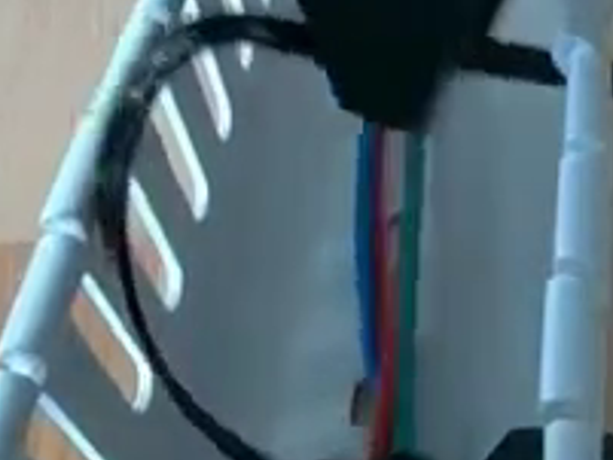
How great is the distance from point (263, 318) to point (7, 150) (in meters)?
0.055

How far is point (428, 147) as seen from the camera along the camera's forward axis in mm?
149

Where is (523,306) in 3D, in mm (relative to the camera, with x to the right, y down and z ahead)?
(29, 10, 131)

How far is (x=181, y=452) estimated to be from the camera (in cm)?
12.6

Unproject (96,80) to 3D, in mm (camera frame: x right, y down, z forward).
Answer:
(-34, -24, 172)

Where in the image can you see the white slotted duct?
(59, 418)

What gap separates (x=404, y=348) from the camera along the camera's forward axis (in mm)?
129

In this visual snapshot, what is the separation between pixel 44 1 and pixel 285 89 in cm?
5.4

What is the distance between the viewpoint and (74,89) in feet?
0.563

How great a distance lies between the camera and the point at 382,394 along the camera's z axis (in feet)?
0.414

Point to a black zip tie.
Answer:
(184, 403)

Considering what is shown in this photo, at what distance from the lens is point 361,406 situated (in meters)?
0.127

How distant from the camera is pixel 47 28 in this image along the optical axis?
18.1cm

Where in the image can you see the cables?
[410, 263]

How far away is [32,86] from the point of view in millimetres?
173

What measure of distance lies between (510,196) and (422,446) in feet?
0.132
